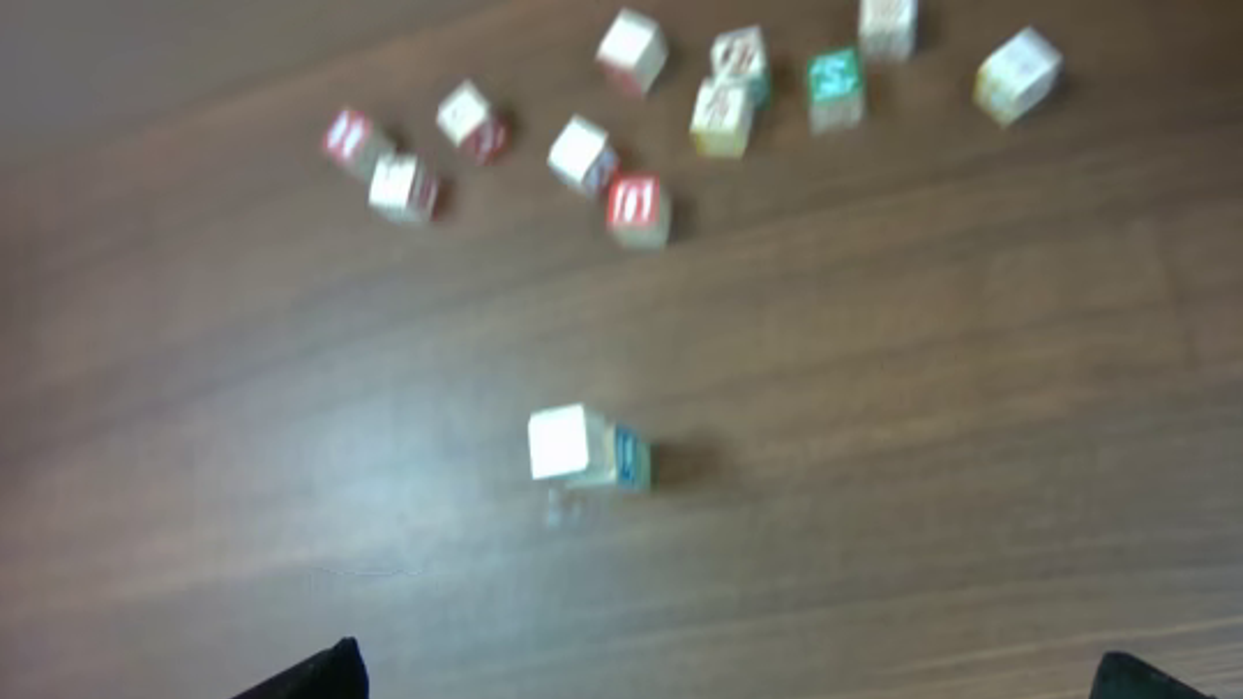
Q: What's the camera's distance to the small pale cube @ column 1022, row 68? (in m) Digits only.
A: 0.424
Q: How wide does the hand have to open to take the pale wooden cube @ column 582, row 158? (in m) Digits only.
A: 0.042
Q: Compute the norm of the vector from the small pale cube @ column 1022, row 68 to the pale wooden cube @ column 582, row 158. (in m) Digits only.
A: 0.267
